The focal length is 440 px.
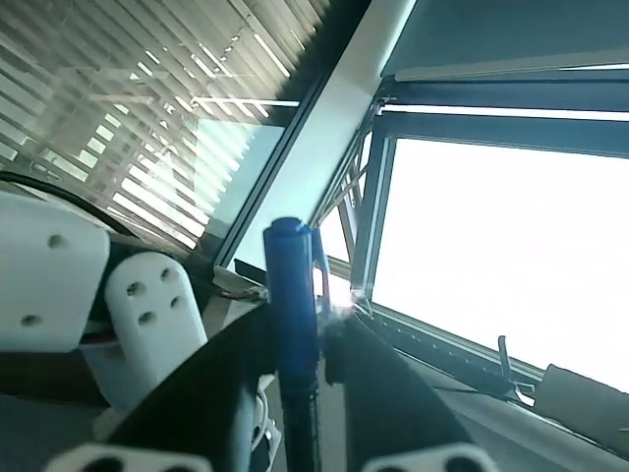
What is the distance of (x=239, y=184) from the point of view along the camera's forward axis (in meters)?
0.81

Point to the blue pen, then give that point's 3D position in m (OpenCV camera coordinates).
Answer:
[292,295], at (-0.008, 0.015, 0.111)

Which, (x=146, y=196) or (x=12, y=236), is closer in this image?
(x=12, y=236)

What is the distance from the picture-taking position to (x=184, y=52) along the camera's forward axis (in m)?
0.69

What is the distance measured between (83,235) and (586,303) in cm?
81.8

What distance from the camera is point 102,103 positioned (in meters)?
0.64

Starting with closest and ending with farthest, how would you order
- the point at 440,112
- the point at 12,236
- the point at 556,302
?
1. the point at 12,236
2. the point at 556,302
3. the point at 440,112

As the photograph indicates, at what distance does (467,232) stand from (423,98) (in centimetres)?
29.8

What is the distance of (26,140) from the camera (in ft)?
1.92

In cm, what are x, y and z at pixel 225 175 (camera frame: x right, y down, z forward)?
(-18.4, -11.2, 81.0)

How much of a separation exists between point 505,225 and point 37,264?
0.84m

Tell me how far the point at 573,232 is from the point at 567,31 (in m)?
0.34

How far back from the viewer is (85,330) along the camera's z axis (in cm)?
13.7

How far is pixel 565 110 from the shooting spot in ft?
2.54

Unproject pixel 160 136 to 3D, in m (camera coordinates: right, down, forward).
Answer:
(-0.262, -0.159, 0.706)

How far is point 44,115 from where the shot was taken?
0.59 metres

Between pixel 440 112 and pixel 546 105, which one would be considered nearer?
pixel 546 105

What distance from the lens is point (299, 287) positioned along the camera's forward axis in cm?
11.1
